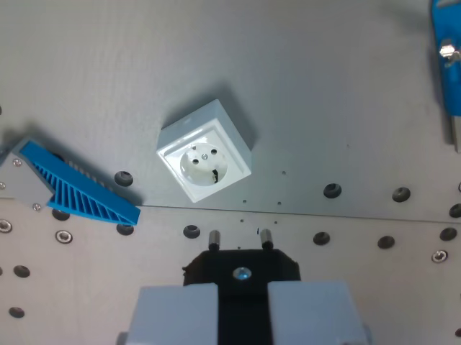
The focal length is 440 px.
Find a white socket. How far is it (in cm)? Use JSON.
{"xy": [202, 149], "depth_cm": 37.9}
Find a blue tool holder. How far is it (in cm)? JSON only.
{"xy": [81, 197], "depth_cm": 41.0}
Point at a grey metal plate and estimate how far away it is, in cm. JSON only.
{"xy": [327, 84], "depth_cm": 38.8}
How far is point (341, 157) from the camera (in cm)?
42.5
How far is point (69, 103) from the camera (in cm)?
39.5
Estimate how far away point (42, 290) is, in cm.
50.7
